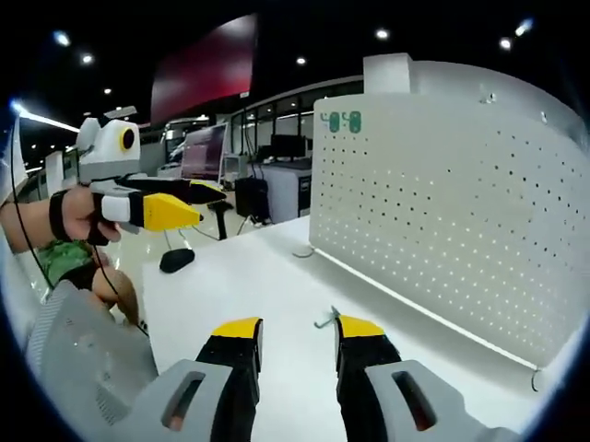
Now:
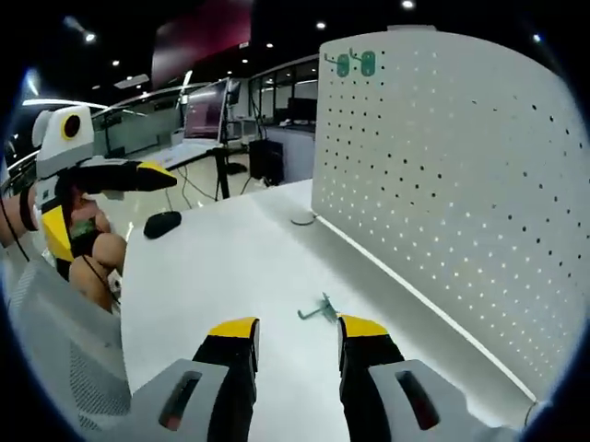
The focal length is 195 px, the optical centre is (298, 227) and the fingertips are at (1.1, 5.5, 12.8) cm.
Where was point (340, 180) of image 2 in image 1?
[334, 217]
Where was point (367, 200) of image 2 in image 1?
[358, 232]
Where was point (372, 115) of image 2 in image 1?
[359, 165]
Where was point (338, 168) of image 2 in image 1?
[333, 209]
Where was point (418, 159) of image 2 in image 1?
[402, 197]
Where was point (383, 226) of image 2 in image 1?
[374, 253]
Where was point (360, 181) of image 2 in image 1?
[351, 218]
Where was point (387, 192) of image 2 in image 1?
[375, 225]
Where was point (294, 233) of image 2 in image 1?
[297, 264]
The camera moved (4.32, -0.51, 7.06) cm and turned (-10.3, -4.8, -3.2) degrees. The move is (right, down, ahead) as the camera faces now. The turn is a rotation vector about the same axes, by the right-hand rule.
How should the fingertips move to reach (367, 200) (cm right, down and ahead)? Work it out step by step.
In image 1: (358, 232)
Lens distortion: too large to triangulate
Depth ≈ 29.6 cm
Right of the camera ≈ 11.1 cm
Down from the camera ≈ -4.3 cm
Offset = (right, down, depth) - fingertips = (11.1, -4.3, 29.6) - (1.1, 5.5, 12.8) = (10.0, -9.8, 16.8) cm
Between the fingers? no
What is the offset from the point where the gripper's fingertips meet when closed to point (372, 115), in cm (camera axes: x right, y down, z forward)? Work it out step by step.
In image 1: (359, 165)
Lens distortion: too large to triangulate
Depth ≈ 23.0 cm
Right of the camera ≈ 10.7 cm
Down from the camera ≈ -16.0 cm
Offset = (right, down, depth) - fingertips = (10.7, -16.0, 23.0) - (1.1, 5.5, 12.8) = (9.6, -21.5, 10.2) cm
Between the fingers? no
